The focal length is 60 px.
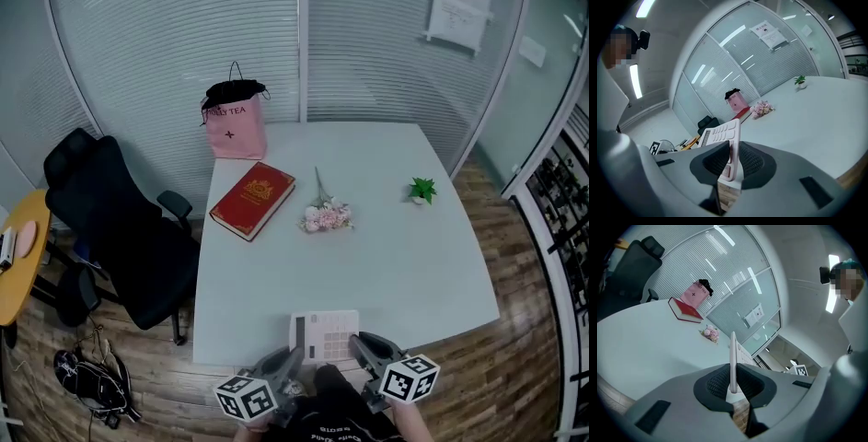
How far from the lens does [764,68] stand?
786mm

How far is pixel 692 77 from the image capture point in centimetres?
127.8

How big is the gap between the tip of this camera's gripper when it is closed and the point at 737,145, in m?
0.018

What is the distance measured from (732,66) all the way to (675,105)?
270.5cm

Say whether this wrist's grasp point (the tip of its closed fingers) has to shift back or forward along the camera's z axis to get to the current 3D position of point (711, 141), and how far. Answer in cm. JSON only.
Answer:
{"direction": "forward", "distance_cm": 3.6}

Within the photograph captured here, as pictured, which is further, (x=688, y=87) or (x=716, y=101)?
(x=688, y=87)

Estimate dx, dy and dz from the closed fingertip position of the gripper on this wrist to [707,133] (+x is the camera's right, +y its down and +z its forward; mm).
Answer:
(-67, 13, 60)

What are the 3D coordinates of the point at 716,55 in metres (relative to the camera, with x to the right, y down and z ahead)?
(-0.312, -0.973, 0.926)

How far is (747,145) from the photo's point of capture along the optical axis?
0.290 ft

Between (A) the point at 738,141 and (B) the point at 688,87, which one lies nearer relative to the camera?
(A) the point at 738,141

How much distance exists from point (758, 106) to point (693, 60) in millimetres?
1707

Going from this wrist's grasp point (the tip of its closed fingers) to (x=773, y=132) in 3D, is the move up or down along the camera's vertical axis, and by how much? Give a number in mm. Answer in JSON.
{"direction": "down", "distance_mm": 50}

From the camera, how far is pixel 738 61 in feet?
2.834

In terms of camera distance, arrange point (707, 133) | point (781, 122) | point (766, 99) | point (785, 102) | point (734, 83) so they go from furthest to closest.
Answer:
point (734, 83), point (766, 99), point (785, 102), point (781, 122), point (707, 133)

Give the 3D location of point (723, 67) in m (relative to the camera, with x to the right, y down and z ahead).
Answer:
(-0.168, -0.733, 0.972)

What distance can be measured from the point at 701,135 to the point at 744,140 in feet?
4.093

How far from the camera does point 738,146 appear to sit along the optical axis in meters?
0.107

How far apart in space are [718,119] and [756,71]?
4.178 ft

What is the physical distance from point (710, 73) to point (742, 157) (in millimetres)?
1353

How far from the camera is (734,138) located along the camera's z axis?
116 millimetres

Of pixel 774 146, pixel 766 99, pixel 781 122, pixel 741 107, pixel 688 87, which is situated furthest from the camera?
pixel 688 87

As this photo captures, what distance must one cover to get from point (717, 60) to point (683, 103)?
1.786m

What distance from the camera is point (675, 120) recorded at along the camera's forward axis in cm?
241.9

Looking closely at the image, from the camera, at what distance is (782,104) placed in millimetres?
376

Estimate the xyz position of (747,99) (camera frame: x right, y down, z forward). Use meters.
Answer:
(0.237, -0.171, 1.065)

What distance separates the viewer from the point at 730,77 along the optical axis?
1.008m

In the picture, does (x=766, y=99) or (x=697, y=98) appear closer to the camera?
(x=766, y=99)
